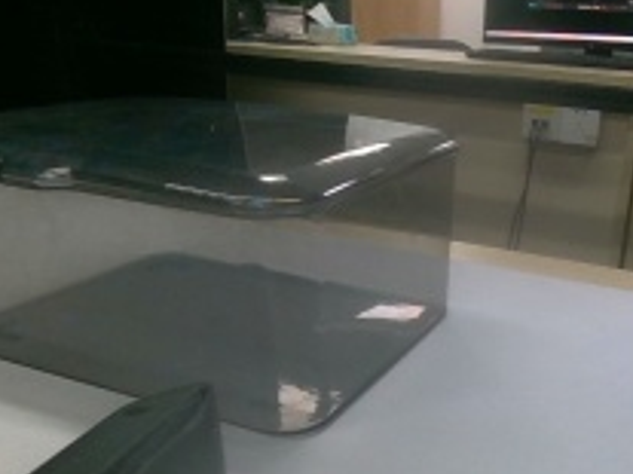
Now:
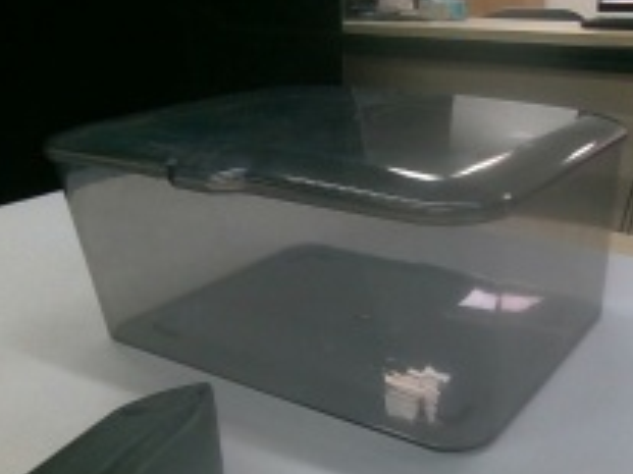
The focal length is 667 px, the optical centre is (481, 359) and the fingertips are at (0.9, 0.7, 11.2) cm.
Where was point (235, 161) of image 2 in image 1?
[64, 160]
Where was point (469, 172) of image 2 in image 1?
[293, 172]
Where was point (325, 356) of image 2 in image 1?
[167, 352]
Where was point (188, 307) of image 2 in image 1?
[32, 312]
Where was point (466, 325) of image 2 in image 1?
[297, 317]
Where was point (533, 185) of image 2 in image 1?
[354, 184]
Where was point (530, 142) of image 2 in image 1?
[361, 149]
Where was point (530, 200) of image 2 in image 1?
[352, 198]
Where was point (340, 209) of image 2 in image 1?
[163, 205]
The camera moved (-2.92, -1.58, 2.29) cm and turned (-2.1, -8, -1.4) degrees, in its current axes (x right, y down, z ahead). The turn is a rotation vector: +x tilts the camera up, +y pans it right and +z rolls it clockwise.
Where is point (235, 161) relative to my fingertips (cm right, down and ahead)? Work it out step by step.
Same point in image 1: (64, 160)
Lens distortion: small
Without the rotation = (64, 160) rotated by (2.1, 8, 1.4) degrees = (185, 140)
Disparity in x = 185 - 235 = -50 px
Pixels from centre = 185 - 481 = -296 px
Depth = (focal length × move right - pixels from centre × move ahead) / disparity = (667 × (-2.92) - (-296) × 2.29) / (-50) = (-1947.64 - (-677.84)) / (-50) = -1269.8 / (-50) = 25.4 cm
Right of the camera = (x - centre x) × depth / focal length = (235 - 481) × 25.4 / 667 = -9.4 cm
Down from the camera = (y - centre y) × depth / focal length = (161 - 359) × 25.4 / 667 = -7.5 cm
Offset = (right, down, depth) - fingertips = (-9.4, -7.5, 25.4) - (0.9, 0.7, 11.2) = (-10.3, -8.2, 14.2) cm
Is that point where the fingertips would close? no
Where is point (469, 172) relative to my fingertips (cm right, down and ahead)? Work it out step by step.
Same point in image 1: (293, 172)
Lens distortion: small
Without the rotation = (293, 172) rotated by (2.1, 8, 1.4) degrees = (394, 148)
Disparity in x = 394 - 469 = -75 px
Pixels from centre = 394 - 481 = -87 px
Depth = (focal length × move right - pixels from centre × move ahead) / disparity = (667 × (-2.92) - (-87) × 2.29) / (-75) = (-1947.64 - (-199.23)) / (-75) = -1748.41 / (-75) = 23.3 cm
Right of the camera = (x - centre x) × depth / focal length = (469 - 481) × 23.3 / 667 = -0.4 cm
Down from the camera = (y - centre y) × depth / focal length = (172 - 359) × 23.3 / 667 = -6.5 cm
Offset = (right, down, depth) - fingertips = (-0.4, -6.5, 23.3) - (0.9, 0.7, 11.2) = (-1.3, -7.2, 12.1) cm
Is that point where the fingertips would close? no
